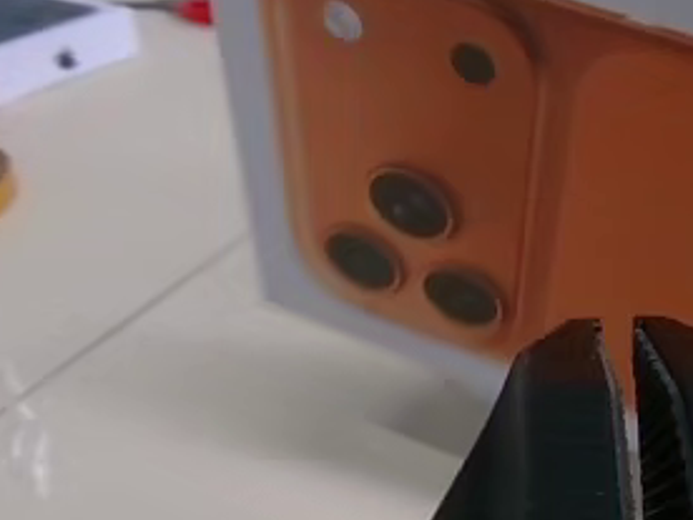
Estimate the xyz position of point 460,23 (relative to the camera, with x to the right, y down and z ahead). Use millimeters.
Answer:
(17, -35, 146)

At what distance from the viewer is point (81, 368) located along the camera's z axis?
11.97 inches

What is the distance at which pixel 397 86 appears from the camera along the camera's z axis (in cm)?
16.1

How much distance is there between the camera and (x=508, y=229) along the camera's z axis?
0.166 meters

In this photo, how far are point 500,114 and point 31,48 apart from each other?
1.368 feet

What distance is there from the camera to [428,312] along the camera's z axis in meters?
0.195

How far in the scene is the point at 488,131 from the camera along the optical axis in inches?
6.15

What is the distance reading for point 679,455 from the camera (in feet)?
0.225

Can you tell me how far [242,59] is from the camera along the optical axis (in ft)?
0.586

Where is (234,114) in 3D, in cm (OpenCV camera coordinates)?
(-2.0, -2.7, 18.9)

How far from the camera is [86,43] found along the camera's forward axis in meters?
0.543

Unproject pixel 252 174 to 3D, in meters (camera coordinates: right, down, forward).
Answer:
(-0.018, -0.017, 0.198)

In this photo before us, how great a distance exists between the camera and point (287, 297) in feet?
0.721

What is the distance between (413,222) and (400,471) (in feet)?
0.274

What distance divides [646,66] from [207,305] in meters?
0.214
